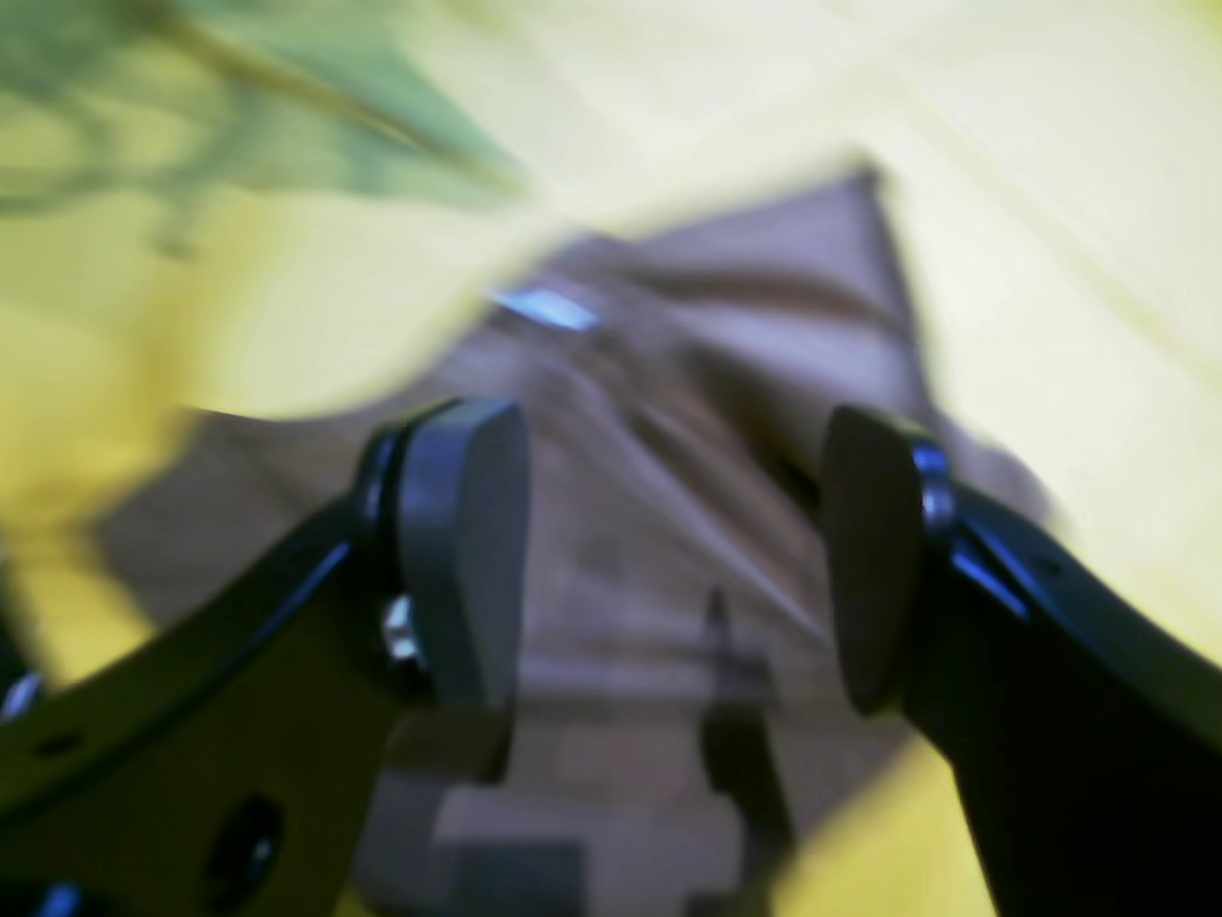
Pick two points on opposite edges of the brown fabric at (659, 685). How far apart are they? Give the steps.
Real size ~ 20.4 cm
Endpoints: (471, 333), (764, 881)
Size in the image = sqrt((764 - 471)**2 + (881 - 333)**2) = 621 px
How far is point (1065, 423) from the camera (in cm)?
28.4
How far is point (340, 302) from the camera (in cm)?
26.3
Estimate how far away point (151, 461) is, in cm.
23.3
